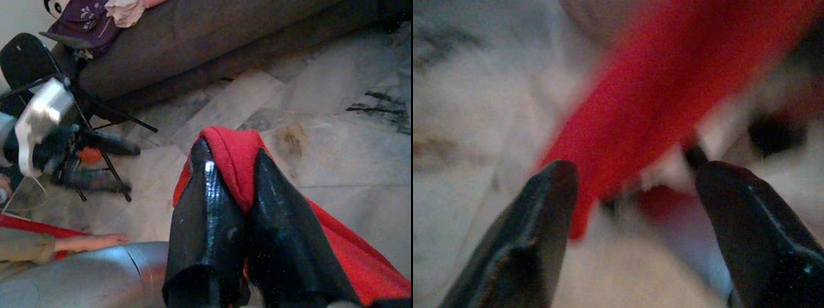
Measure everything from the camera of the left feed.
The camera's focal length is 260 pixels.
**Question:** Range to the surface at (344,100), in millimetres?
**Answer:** About 883 mm.

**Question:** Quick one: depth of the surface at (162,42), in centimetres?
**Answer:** Roughly 104.5 cm from the viewpoint.

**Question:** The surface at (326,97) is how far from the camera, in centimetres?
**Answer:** The camera is 92.1 cm from the surface at (326,97).

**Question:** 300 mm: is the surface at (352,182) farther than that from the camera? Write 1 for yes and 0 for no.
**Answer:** 1

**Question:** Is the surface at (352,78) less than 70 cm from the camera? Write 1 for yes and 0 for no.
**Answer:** 0

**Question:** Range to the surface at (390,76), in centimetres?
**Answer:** The surface at (390,76) sits about 84.2 cm away.

